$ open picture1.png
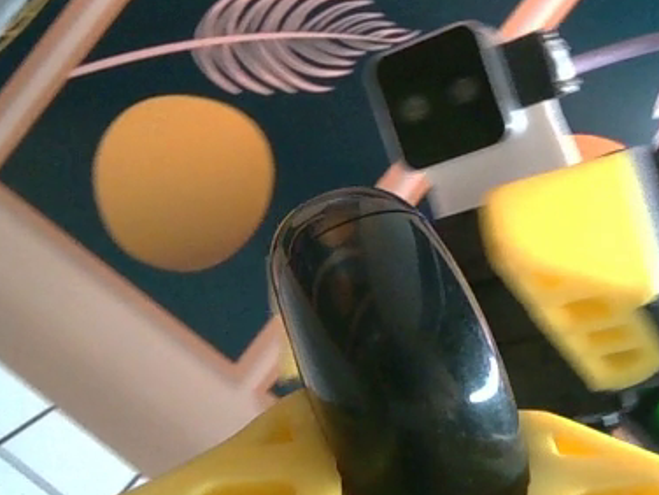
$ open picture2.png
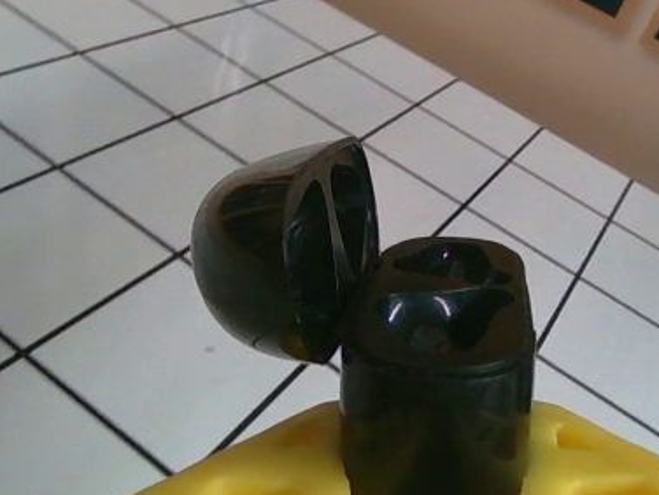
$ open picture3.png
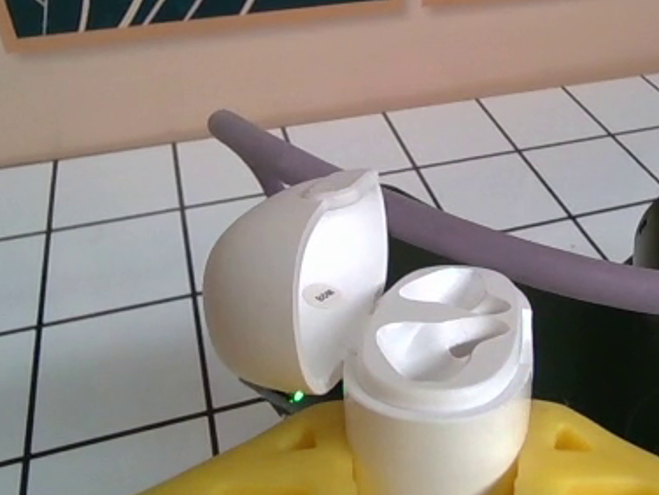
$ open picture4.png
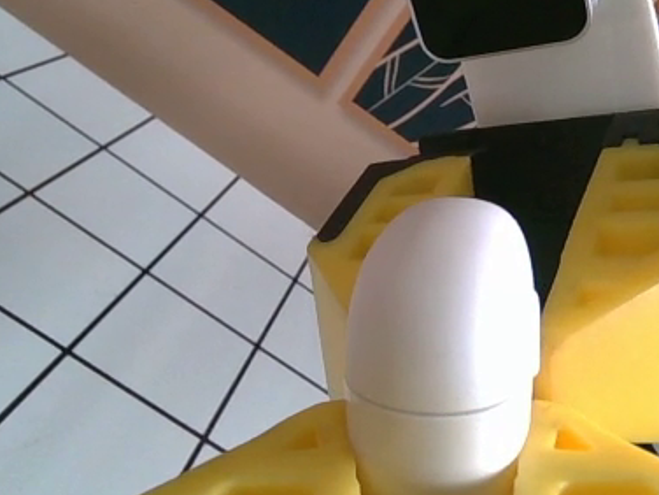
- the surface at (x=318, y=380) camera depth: 55.5 cm
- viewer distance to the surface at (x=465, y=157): 16.0 cm
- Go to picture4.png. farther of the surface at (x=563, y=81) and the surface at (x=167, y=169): the surface at (x=167, y=169)
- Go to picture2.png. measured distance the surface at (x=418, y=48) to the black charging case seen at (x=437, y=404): 74.5 cm
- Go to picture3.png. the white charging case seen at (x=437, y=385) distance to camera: 7.1 cm
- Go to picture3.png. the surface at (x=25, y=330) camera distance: 48.5 cm
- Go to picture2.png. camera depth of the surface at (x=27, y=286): 37.3 cm
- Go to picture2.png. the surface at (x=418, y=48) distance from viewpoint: 76.5 cm
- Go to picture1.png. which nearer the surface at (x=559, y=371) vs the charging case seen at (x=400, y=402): the charging case seen at (x=400, y=402)
